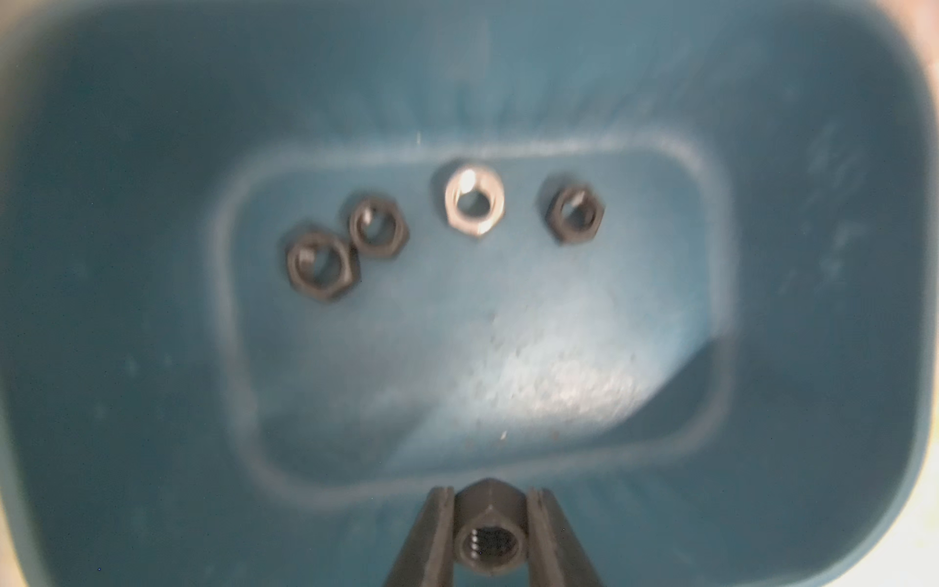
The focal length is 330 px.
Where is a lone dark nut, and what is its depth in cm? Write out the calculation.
Location: (574, 212)
Opposite edges: (550, 203), (599, 225)
Span in the image = √((599 − 550)² + (225 − 203)²) = 54 px
Actual span ≈ 2.2 cm
Distance from the camera = focal length × actual span ÷ span in the image = 330 × 2.2 ÷ 54 = 13.4 cm
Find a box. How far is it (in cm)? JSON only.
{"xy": [127, 177], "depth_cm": 9.8}
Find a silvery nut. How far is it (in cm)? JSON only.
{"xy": [474, 202], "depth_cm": 13.4}
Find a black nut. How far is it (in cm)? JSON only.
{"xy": [488, 543], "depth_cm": 9.1}
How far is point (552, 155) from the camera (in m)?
0.14
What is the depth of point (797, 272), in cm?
11.9
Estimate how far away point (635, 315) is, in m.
0.15
